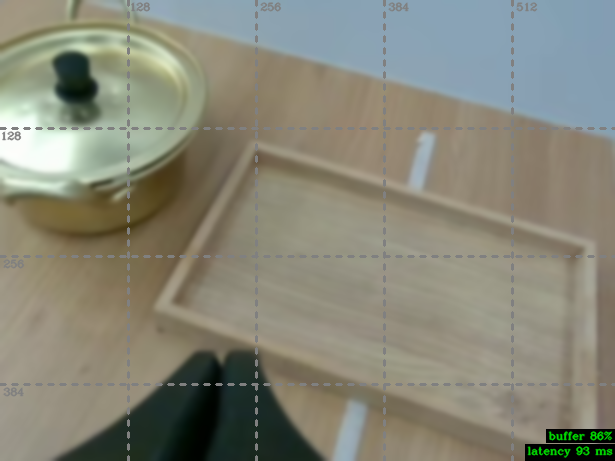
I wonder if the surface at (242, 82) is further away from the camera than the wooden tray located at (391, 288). Yes.
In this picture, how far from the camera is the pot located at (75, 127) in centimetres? 36.0 cm.
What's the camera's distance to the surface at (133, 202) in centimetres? 37.9 cm.
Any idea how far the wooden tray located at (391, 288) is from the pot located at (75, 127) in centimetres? 22.9 cm.
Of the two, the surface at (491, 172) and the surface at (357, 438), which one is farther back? The surface at (491, 172).
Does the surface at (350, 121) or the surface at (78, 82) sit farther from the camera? The surface at (350, 121).
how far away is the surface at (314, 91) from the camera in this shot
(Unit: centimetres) 51.8 cm.
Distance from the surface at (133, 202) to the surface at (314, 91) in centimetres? 21.2 cm.
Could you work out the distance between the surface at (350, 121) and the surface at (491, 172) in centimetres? 12.5 cm.
